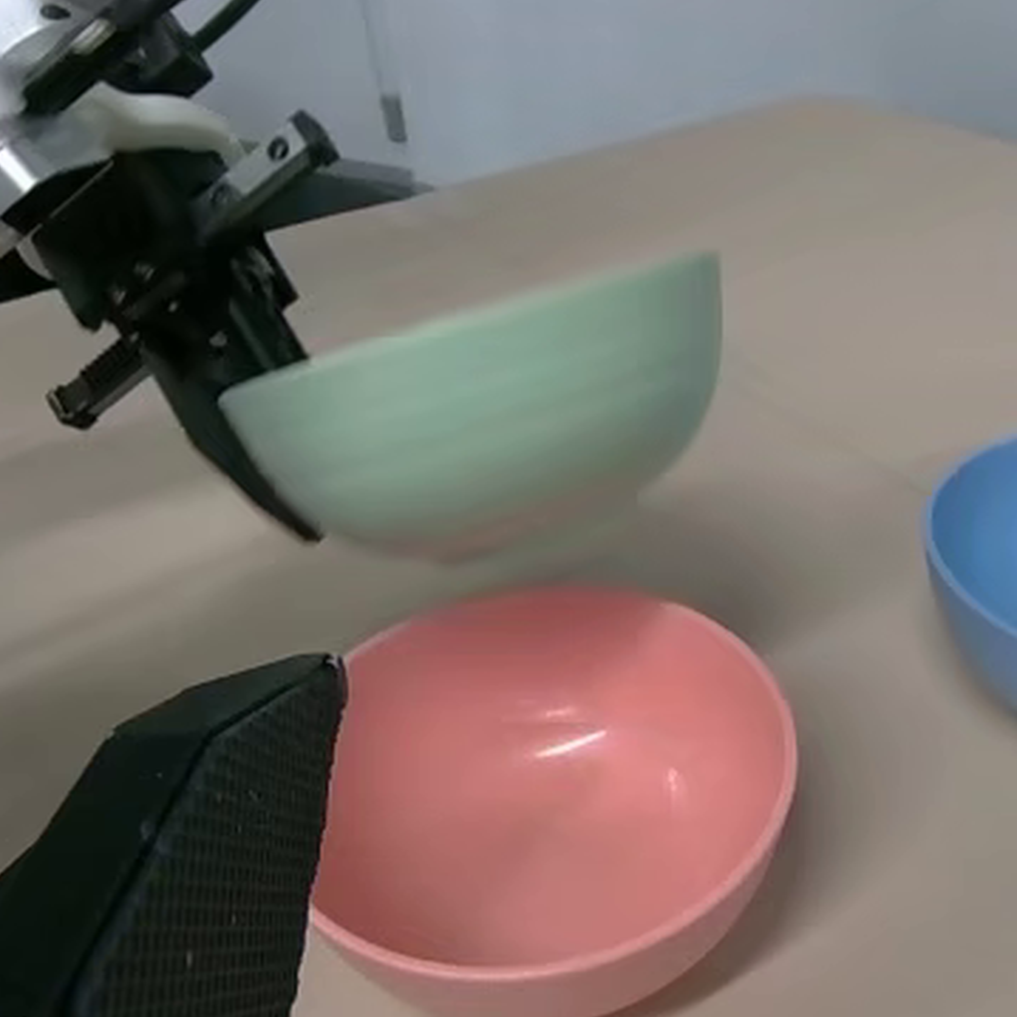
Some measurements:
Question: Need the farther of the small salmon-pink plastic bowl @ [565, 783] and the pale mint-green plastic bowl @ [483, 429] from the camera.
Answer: small salmon-pink plastic bowl

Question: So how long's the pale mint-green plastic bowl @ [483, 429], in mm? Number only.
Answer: 114

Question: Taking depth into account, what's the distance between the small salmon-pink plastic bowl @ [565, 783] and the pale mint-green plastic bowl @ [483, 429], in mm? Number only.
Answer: 110

